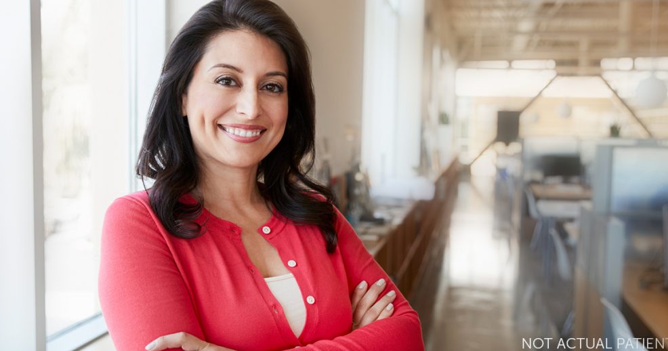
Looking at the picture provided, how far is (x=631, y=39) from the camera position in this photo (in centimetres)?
337

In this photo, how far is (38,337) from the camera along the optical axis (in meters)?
1.31

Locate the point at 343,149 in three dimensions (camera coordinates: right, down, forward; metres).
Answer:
(0.06, -0.16, 3.72)

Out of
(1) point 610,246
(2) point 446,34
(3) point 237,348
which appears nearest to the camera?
(3) point 237,348

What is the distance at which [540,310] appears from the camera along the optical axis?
3625mm

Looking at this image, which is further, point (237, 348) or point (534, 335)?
point (534, 335)

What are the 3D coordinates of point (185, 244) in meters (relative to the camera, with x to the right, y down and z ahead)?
(-0.26, 0.12, 1.05)

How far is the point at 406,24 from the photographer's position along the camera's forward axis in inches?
272

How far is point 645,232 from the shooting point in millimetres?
2751

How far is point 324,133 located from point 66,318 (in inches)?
73.9

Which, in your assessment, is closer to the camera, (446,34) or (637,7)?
(637,7)

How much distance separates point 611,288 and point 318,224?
2.12 metres

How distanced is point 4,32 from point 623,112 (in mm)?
3071

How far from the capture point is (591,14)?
13.0 feet

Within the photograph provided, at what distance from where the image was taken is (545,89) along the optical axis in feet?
11.2

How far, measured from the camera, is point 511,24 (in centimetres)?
435

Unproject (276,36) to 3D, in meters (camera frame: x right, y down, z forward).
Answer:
(-0.11, -0.26, 1.14)

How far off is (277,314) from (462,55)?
348 centimetres

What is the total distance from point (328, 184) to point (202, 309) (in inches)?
85.1

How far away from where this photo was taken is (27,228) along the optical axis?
1279 mm

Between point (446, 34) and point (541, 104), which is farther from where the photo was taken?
point (446, 34)

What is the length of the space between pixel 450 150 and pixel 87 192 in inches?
144

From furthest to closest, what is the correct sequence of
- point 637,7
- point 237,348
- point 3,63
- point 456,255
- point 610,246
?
point 456,255 > point 637,7 > point 610,246 > point 3,63 > point 237,348
